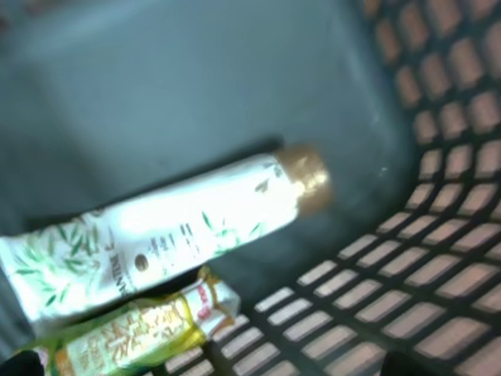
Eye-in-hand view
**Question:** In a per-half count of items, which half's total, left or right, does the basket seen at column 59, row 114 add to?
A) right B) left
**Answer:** B) left

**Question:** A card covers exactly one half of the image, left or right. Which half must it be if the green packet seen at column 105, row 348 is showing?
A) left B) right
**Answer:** B) right

